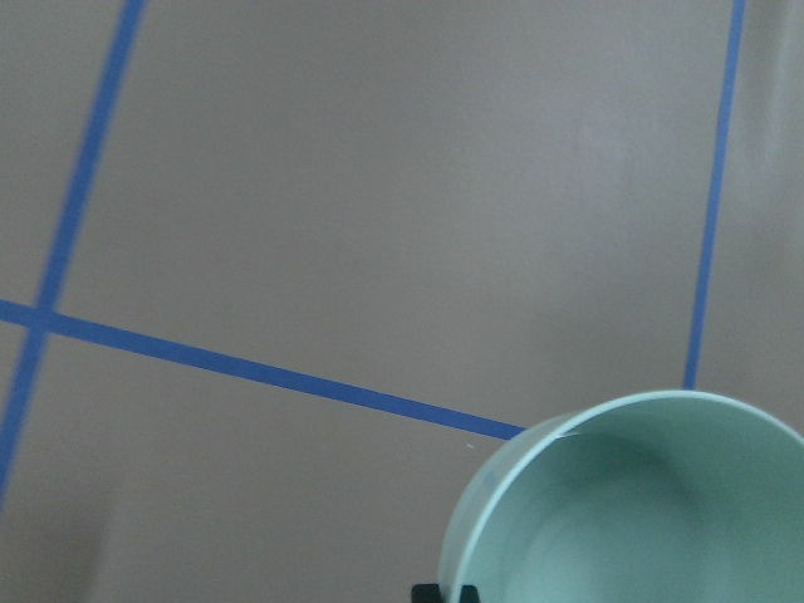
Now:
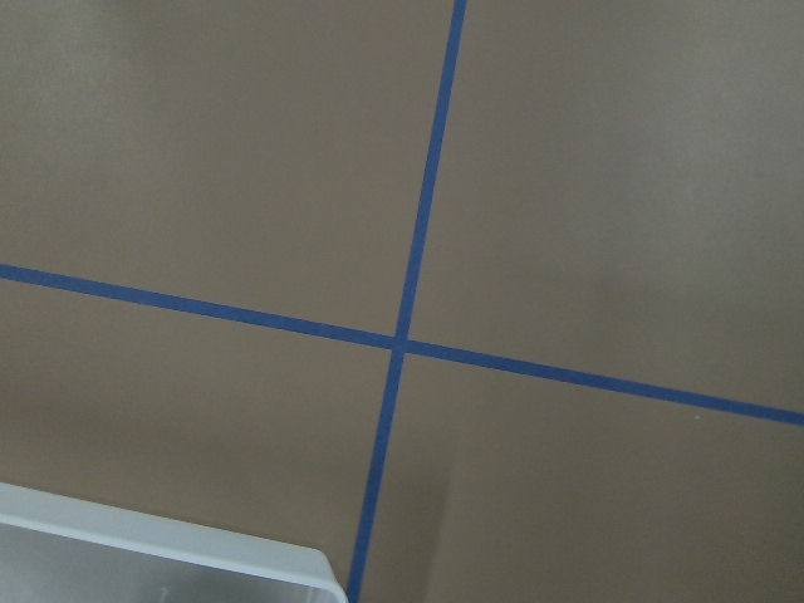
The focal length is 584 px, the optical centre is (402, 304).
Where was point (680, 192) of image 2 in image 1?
[480, 157]
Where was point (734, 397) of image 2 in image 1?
[513, 424]
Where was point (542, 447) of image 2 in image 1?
[244, 479]
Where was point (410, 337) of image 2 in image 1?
[55, 309]
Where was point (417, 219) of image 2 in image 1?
[96, 139]
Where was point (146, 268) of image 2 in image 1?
out of view
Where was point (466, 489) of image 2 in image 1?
[121, 535]
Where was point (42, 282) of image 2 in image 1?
out of view
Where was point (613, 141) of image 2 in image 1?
[402, 76]
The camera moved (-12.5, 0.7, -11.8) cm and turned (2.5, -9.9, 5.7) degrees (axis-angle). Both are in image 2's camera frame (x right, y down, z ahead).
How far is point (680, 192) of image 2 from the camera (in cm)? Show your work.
In image 1: (480, 157)
Lens distortion: small
Corrected for the turn = (480, 157) rotated by (-2.5, 9.9, -5.7) degrees = (570, 167)
Shift in x = 570 − 680 = -110 px
Pixels from centre = 570 − 402 = 168 px
Depth = (focal length × move right − pixels from centre × move ahead) / shift = (584 × (-12.5) − 168 × (-11.8)) / (-110) = (-7300 − (-1982.4)) / (-110) = -5317.6 / (-110) = 48.3 cm
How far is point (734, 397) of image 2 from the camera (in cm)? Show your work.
In image 1: (513, 424)
Lens distortion: small
Corrected for the turn = (513, 424) rotated by (-2.5, 9.9, -5.7) degrees = (637, 440)
Shift in x = 637 − 734 = -97 px
Pixels from centre = 637 − 402 = 235 px
Depth = (focal length × move right − pixels from centre × move ahead) / shift = (584 × (-12.5) − 235 × (-11.8)) / (-97) = (-7300 − (-2773)) / (-97) = -4527 / (-97) = 46.7 cm
